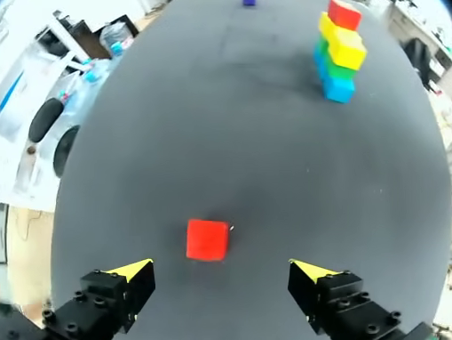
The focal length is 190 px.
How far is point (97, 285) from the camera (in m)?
0.061
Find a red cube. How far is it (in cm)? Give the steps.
Pixel: (208, 238)
Opposite edges: (187, 239), (228, 242)
Apparent size = sqrt((228 - 187)**2 + (242 - 239)**2) = 41 px
True size ~ 3.4 cm
Depth = focal length * true size / apparent size = 190 * 3.4 / 41 = 15.8 cm
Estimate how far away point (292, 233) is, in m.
0.167
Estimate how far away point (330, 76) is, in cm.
15.9
